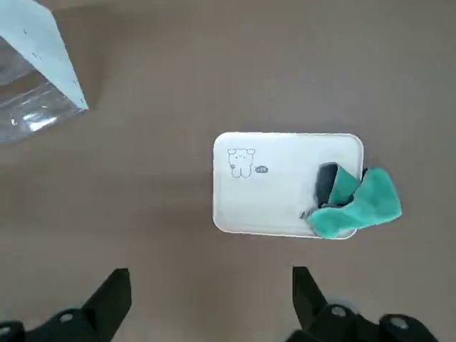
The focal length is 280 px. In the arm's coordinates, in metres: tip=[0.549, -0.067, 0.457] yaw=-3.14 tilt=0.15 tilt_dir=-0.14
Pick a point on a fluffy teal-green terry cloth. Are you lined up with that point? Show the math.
Fluffy teal-green terry cloth: pixel (352, 203)
Spot straight below the gripper: (256, 177)
Offset right in the picture ≈ 0.185 m
Offset up in the picture ≈ -0.041 m
Picture right, in the arm's axes = (cos(yaw), sin(yaw)) = (cos(-3.14), sin(-3.14)) = (-1.000, -0.002)
Picture up, in the arm's axes = (-sin(yaw), cos(yaw)) = (0.002, -1.000)
Move = offset right × picture right + offset up × picture up = 0.185 × (-1.000, -0.002) + (-0.041) × (0.002, -1.000) = (-0.185, 0.041) m
Target = tip + move = (0.549, -0.067) + (-0.185, 0.041) = (0.364, -0.026) m
Distance to move = √((-0.185)² + 0.041²) = 0.189 m
Lined up (within 0.02 m)? 0.189 ≥ 0.02, so no
